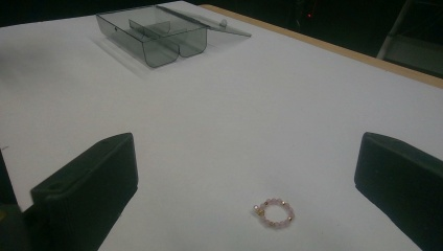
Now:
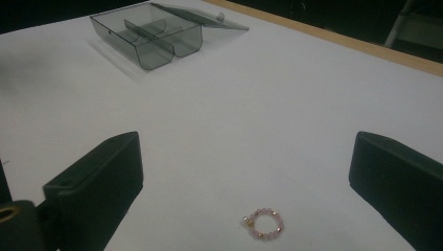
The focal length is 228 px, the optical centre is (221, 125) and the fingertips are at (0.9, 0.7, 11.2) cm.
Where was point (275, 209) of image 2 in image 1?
[284, 200]
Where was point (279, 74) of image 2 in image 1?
[282, 78]
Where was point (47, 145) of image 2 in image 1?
[48, 134]
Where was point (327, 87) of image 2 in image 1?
[329, 91]
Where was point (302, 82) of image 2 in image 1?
[305, 85]
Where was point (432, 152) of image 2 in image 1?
[437, 154]
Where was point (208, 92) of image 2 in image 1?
[213, 90]
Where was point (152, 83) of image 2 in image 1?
[157, 80]
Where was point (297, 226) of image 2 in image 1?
[306, 217]
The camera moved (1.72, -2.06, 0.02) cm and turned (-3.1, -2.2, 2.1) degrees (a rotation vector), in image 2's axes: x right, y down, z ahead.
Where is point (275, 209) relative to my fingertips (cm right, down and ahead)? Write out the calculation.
Same point in image 1: (284, 200)
Lens distortion: small
With the camera's turn undone = (284, 200) rotated by (3.1, 2.2, -2.1) degrees = (295, 185)
Parallax in y = 185 - 209 = -24 px
Pixels from centre = 185 - 125 = 60 px
Depth = (focal length · move down - pixels from centre · move ahead) / parallax = (228 · (-2.06) - 60 · 0.02) / (-24) = (-469.68 - 1.2) / (-24) = -470.88 / (-24) = 19.6 cm
Right of the camera = (x - centre x) · depth / focal length = (275 - 221) · 19.6 / 228 = 4.6 cm
Down from the camera = (y - centre y) · depth / focal length = (209 - 125) · 19.6 / 228 = 7.2 cm
Offset = (right, down, depth) - fingertips = (4.6, 7.2, 19.6) - (0.9, 0.7, 11.2) = (3.7, 6.5, 8.4) cm
Between the fingers? no
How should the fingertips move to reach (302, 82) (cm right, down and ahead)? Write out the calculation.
Same point in image 1: (305, 85)
Lens distortion: small
With the camera's turn undone = (305, 85) rotated by (3.1, 2.2, -2.1) degrees = (314, 68)
Parallax in y = 68 - 82 = -14 px
Pixels from centre = 68 - 125 = -57 px
Depth = (focal length · move down - pixels from centre · move ahead) / parallax = (228 · (-2.06) - (-57) · 0.02) / (-14) = (-469.68 - (-1.14)) / (-14) = -468.54 / (-14) = 33.5 cm
Right of the camera = (x - centre x) · depth / focal length = (302 - 221) · 33.5 / 228 = 11.9 cm
Down from the camera = (y - centre y) · depth / focal length = (82 - 125) · 33.5 / 228 = -6.3 cm
Offset = (right, down, depth) - fingertips = (11.9, -6.3, 33.5) - (0.9, 0.7, 11.2) = (11.0, -7.0, 22.3) cm
Between the fingers? no
